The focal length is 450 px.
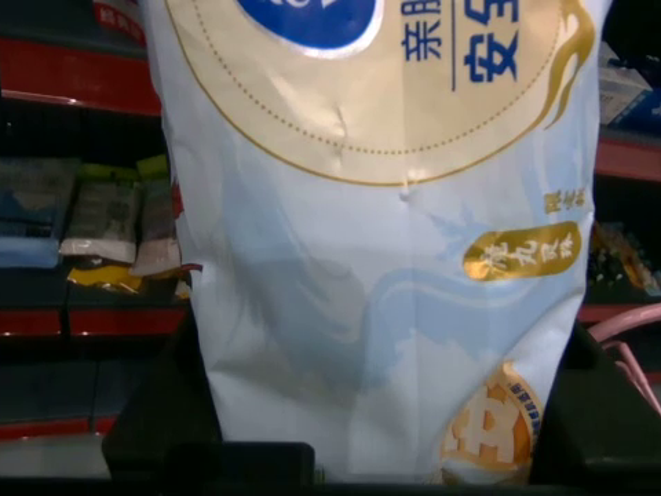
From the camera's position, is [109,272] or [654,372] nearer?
[109,272]

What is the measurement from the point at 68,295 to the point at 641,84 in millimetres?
781

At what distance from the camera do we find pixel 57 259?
649 mm

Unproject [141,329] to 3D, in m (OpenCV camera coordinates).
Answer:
(-0.287, 0.124, 0.684)

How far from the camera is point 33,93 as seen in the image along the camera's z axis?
1.106 ft

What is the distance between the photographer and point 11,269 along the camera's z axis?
643 mm

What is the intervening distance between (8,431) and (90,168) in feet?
1.865

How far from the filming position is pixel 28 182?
68.2 centimetres

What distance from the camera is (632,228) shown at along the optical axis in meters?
1.121

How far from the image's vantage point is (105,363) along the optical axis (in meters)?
0.983

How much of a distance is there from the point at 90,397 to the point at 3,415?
0.154 metres

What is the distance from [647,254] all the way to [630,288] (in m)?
0.138

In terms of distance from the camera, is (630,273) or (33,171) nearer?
(33,171)

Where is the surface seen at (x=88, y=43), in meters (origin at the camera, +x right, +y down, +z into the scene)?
(-0.180, -0.152, 0.334)

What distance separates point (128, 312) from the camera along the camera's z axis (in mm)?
670

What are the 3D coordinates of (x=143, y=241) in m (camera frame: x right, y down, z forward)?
(-0.285, -0.009, 0.688)

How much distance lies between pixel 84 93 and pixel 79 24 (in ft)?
0.175

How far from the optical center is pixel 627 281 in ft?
3.340

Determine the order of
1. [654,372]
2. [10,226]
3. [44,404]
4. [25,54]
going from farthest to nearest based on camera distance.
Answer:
1. [654,372]
2. [44,404]
3. [10,226]
4. [25,54]

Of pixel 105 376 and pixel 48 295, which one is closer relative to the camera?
pixel 48 295

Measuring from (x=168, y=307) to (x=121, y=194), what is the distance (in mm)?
207

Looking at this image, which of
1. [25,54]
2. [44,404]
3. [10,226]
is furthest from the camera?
[44,404]

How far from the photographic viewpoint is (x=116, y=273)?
2.214 ft
